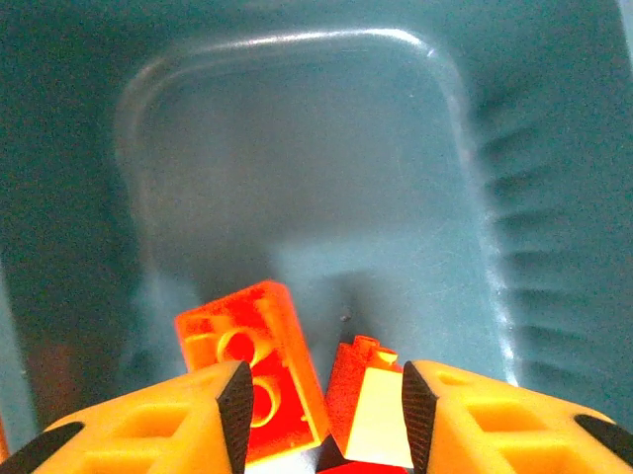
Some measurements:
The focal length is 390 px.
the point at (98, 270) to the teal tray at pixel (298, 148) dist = 79 millimeters.
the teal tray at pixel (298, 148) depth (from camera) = 145 millimeters.
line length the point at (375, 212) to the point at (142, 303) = 90 millimeters.
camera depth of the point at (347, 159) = 149 millimeters.
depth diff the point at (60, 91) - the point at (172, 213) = -37 millimeters.
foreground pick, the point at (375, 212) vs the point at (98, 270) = The point at (98, 270).
